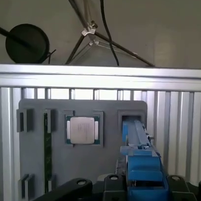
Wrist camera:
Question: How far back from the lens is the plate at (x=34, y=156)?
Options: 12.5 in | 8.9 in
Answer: 12.5 in

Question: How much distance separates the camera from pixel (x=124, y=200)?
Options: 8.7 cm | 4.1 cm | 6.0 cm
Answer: 8.7 cm

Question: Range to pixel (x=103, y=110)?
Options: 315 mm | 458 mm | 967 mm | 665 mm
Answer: 315 mm

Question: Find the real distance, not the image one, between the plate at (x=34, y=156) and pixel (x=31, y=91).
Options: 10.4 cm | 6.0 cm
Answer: 10.4 cm

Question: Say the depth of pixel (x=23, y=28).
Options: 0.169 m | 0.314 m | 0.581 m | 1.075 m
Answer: 1.075 m

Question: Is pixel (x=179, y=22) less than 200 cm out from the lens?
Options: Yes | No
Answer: Yes

